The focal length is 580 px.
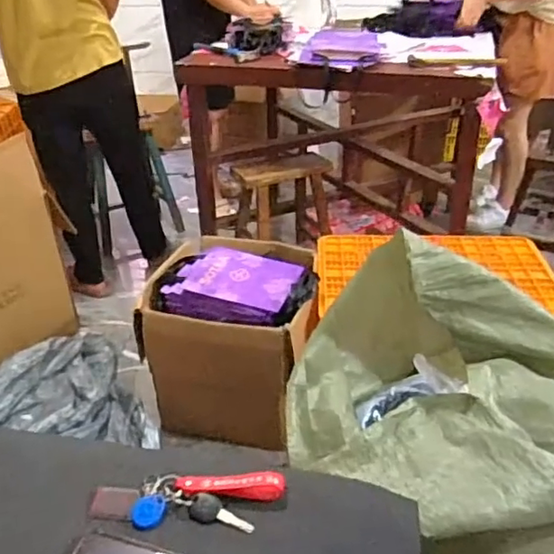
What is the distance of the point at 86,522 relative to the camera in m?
0.528

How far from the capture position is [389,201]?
2332 millimetres

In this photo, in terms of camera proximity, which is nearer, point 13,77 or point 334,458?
point 334,458

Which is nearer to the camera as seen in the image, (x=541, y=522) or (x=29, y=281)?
(x=541, y=522)

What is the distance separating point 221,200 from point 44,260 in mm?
1095

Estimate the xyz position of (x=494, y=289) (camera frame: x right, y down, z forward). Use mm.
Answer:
(375, 21, 997)

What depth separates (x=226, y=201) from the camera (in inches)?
108.31

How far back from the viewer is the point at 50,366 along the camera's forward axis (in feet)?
5.995

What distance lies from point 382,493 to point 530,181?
2.216 meters

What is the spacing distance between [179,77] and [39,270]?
0.751 meters

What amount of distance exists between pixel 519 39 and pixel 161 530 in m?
2.273

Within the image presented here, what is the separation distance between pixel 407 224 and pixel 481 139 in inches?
23.23

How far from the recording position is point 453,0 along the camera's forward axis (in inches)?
84.83

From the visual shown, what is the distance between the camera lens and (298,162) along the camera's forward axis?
2461mm

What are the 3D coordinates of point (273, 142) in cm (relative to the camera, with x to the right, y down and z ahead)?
(-1.4, -60.5, 259.5)

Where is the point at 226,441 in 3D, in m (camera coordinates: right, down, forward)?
(-0.140, 0.452, 1.588)

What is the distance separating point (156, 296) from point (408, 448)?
92.3 cm

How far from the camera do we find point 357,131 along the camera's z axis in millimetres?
2520

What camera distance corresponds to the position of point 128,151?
7.202ft

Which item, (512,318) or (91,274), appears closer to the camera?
(512,318)

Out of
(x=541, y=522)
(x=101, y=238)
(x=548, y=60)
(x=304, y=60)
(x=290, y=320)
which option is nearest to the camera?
(x=541, y=522)

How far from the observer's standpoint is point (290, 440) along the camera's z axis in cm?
92.0

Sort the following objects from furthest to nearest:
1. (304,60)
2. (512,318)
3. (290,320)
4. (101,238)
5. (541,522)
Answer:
(101,238) > (304,60) > (290,320) > (512,318) > (541,522)
